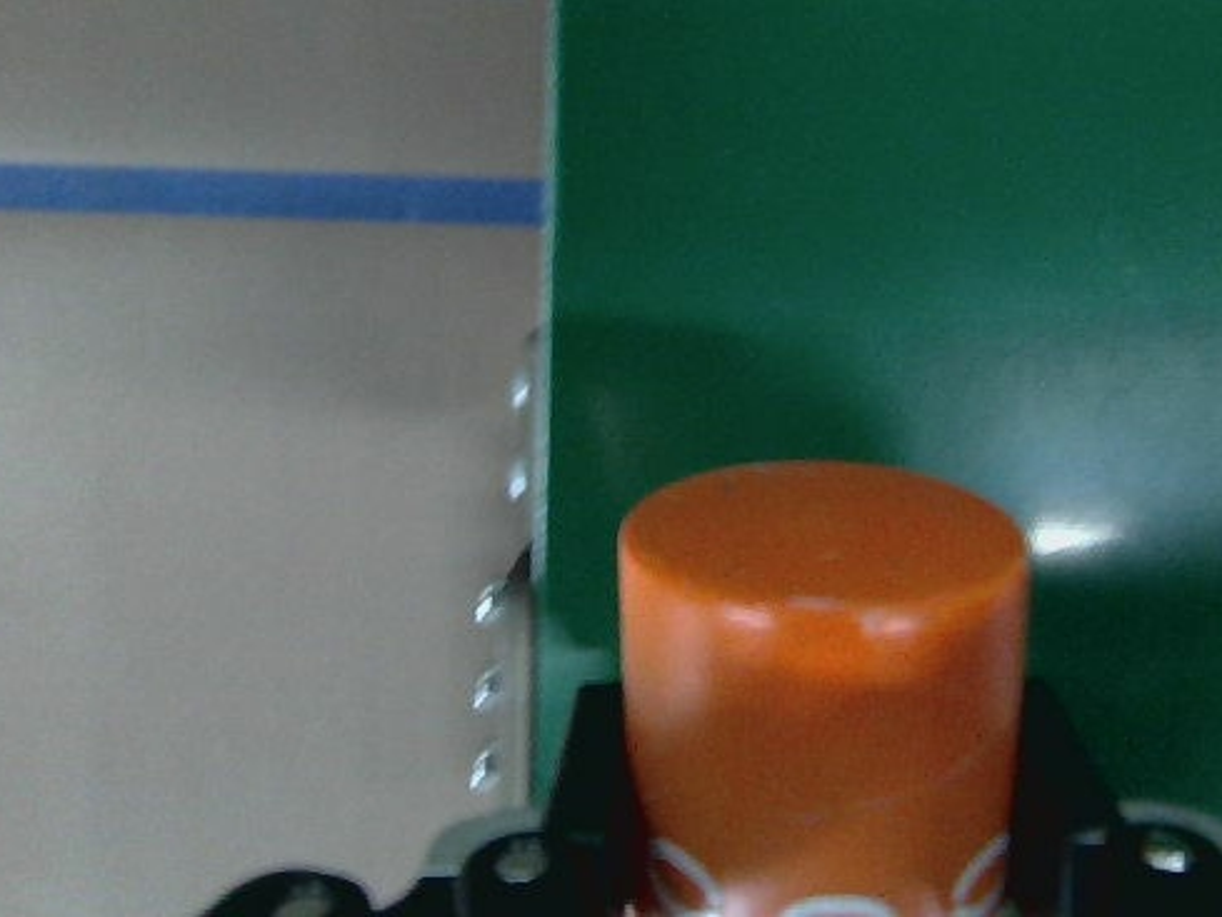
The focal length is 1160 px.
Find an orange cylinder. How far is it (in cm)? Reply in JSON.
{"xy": [820, 615], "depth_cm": 11.5}
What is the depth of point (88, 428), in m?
0.252
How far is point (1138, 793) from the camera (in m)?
0.193
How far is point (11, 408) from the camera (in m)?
0.251
